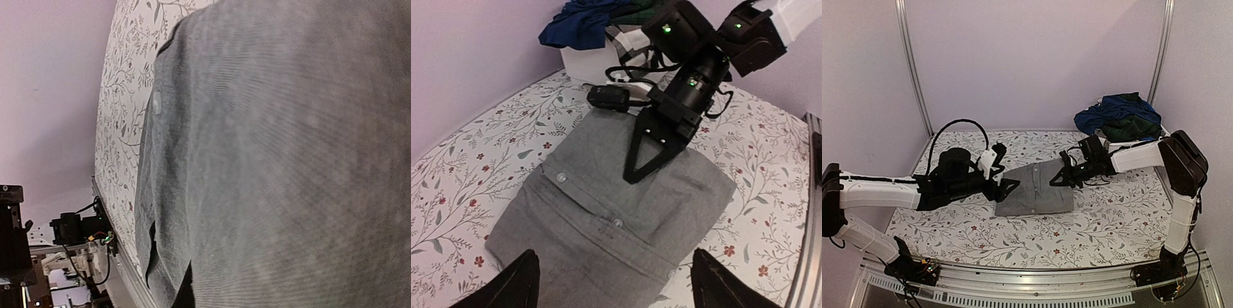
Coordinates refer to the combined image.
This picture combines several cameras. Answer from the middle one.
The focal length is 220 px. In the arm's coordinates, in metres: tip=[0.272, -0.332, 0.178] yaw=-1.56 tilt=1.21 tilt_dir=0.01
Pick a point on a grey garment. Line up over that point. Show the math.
Grey garment: pixel (604, 224)
Spot straight below the gripper: (613, 295)
Error right in the picture ≈ -0.012 m
Error up in the picture ≈ 0.079 m
Picture right, in the arm's axes = (cos(yaw), sin(yaw)) = (cos(-1.56), sin(-1.56)) = (0.011, -1.000)
Picture up, in the arm's axes = (-sin(yaw), cos(yaw)) = (1.000, 0.011)
Move = error right × picture right + error up × picture up = -0.012 × (0.011, -1.000) + 0.079 × (1.000, 0.011) = (0.079, 0.013) m
New position = tip + move = (0.272, -0.332) + (0.079, 0.013) = (0.351, -0.319) m
Distance to move = √(0.079² + 0.013²) = 0.080 m
Lined up to begin with (within 0.02 m)? 0.080 ≥ 0.02, so no
